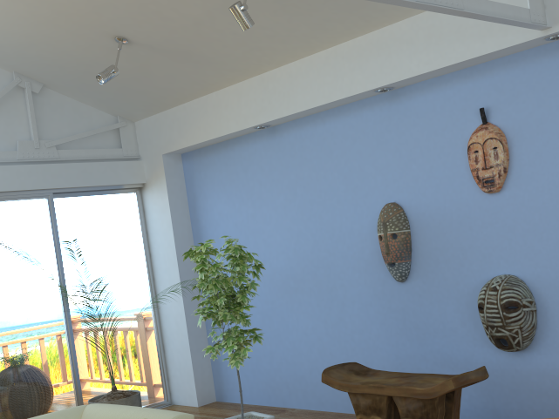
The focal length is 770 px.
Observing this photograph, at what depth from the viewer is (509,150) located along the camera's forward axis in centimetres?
449

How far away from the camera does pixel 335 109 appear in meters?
5.47

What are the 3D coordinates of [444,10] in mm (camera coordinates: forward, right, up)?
(3426, 723, 874)

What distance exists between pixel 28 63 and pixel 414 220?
324 cm

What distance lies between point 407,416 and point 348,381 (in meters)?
0.43

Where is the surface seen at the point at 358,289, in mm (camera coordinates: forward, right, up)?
(5430, 561, -567)

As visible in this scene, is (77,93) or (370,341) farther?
(77,93)

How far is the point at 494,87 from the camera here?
14.9 ft

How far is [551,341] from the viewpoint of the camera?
437cm

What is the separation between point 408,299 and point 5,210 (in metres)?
3.21

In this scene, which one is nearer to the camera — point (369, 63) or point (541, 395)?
point (541, 395)

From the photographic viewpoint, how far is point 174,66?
5793mm

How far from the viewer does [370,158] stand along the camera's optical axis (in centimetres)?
527

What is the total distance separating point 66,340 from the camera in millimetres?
6289

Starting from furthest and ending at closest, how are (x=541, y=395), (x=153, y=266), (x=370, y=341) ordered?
(x=153, y=266), (x=370, y=341), (x=541, y=395)

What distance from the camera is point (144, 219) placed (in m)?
6.97

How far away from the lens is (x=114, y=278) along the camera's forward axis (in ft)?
22.0

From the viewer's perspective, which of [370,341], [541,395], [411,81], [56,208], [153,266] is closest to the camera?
[541,395]

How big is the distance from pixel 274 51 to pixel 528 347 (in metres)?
2.57

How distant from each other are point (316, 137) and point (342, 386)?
1916mm

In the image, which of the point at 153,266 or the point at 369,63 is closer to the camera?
the point at 369,63

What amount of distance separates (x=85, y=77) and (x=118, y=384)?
2575 mm

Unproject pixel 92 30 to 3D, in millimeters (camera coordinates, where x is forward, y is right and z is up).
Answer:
(5446, -1291, 1229)
